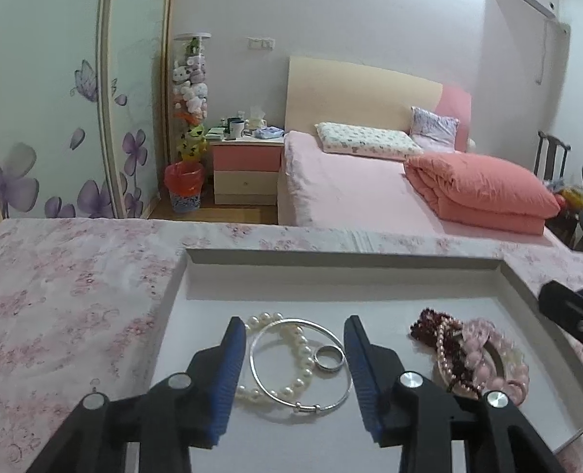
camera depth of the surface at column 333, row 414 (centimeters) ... 15.7
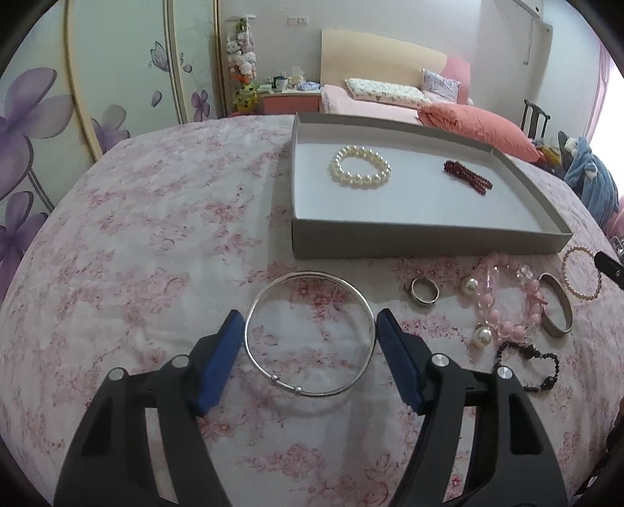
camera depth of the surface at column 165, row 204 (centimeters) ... 19.6
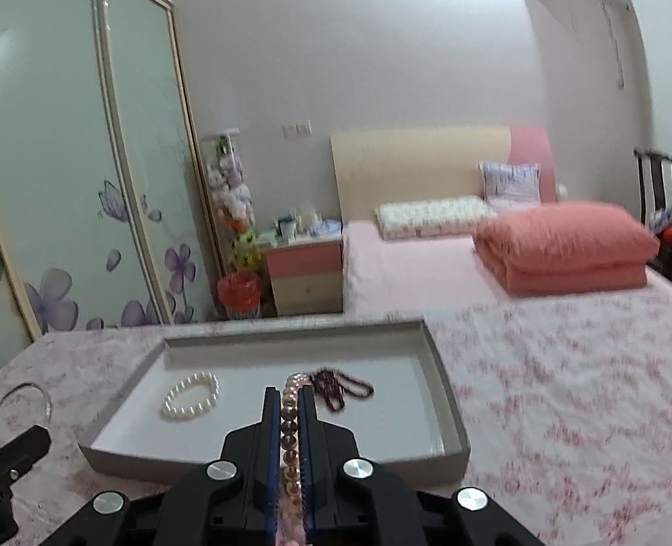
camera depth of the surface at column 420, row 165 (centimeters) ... 219.5
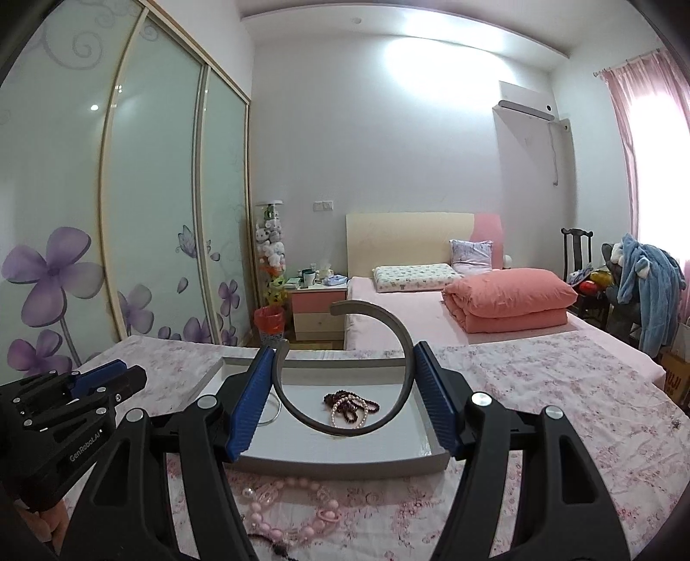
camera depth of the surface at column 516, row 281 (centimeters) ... 118.4
